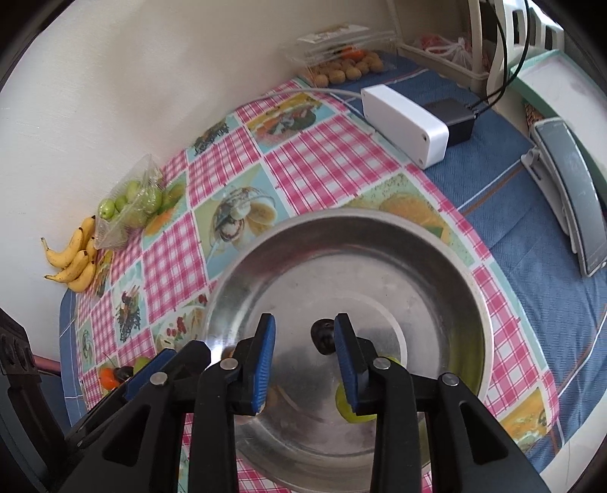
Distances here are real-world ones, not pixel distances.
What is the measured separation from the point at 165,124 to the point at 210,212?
9.88 inches

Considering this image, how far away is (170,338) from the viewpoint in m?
0.242

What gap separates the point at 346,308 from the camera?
186 millimetres

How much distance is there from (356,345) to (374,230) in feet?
0.360

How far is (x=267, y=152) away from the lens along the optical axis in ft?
0.918

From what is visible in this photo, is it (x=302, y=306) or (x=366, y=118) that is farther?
(x=366, y=118)

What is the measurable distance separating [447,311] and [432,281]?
0.027m

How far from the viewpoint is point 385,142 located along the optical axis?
8.93 inches

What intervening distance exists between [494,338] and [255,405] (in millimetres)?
182

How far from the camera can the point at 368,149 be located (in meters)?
0.231

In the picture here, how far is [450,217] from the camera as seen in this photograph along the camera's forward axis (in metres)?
0.177

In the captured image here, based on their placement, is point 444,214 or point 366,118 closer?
point 444,214

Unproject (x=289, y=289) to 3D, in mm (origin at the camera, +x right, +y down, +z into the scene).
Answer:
(-12, 26, 208)

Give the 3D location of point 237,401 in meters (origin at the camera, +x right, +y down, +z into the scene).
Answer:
(-0.021, 0.047, 0.065)

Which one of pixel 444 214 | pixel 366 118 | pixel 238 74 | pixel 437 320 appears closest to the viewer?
pixel 437 320

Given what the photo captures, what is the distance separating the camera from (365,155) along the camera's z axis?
0.230 m

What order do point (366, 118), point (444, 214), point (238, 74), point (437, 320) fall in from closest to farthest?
1. point (437, 320)
2. point (444, 214)
3. point (366, 118)
4. point (238, 74)

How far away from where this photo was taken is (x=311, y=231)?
19.3 centimetres

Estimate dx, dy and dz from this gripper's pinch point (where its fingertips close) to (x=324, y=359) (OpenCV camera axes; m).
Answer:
(0.017, 0.045, 0.049)

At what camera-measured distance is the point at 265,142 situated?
0.287 metres

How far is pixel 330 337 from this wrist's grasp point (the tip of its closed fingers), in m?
0.044

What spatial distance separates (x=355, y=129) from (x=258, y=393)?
28.5 centimetres

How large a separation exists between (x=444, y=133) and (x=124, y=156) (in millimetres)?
530

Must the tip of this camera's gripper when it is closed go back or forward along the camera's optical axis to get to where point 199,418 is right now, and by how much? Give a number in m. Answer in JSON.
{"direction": "back", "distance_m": 0.078}

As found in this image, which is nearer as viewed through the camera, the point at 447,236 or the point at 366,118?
the point at 447,236

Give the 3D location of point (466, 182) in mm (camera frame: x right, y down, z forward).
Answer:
(163, -78, 180)

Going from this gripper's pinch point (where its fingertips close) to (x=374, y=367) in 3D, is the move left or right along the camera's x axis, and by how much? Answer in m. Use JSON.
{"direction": "right", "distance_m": 0.024}
